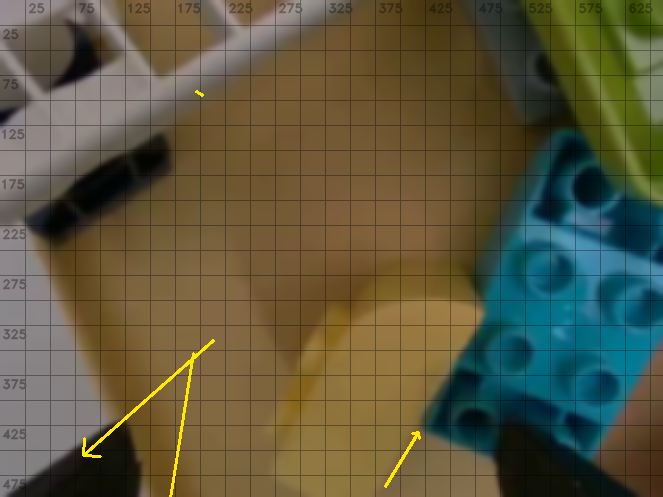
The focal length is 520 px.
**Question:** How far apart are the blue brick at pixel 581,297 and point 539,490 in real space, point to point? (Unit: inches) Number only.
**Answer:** 1.5

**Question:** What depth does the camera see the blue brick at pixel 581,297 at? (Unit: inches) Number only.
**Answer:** 3.9

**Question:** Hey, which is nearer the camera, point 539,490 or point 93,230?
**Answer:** point 539,490

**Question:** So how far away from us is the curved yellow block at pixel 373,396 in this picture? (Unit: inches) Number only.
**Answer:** 3.8

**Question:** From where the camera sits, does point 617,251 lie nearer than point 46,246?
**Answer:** Yes.

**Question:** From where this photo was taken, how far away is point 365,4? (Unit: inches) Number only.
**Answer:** 4.4

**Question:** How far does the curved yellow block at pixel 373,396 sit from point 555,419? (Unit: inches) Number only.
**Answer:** 1.5

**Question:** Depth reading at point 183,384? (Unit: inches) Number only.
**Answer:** 5.4

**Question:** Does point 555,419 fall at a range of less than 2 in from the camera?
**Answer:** No.

